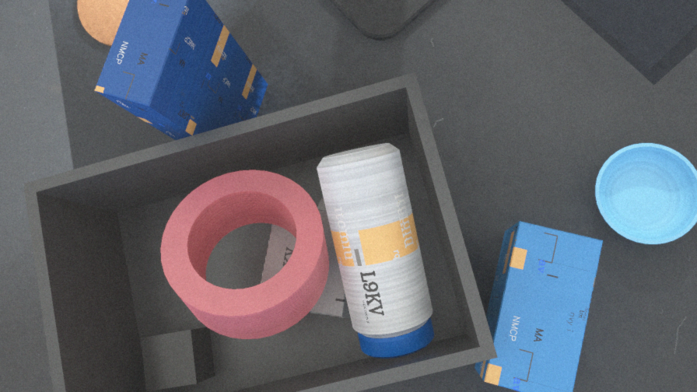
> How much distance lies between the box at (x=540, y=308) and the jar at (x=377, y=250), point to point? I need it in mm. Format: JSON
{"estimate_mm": 127}
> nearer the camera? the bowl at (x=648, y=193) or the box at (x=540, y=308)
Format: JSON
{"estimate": "box"}
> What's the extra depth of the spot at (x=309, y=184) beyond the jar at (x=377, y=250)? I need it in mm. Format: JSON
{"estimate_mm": 132}
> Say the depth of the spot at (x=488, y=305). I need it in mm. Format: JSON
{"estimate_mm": 490}
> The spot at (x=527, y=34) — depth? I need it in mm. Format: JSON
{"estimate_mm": 524}
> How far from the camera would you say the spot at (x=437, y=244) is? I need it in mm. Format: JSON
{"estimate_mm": 500}
